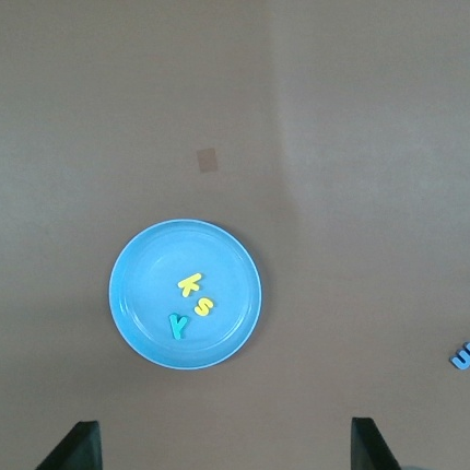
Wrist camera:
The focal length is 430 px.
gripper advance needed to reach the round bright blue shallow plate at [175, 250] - 0.403 m
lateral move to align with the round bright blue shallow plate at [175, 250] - left 0.096 m
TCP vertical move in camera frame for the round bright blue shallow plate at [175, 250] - up
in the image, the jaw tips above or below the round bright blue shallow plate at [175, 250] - below
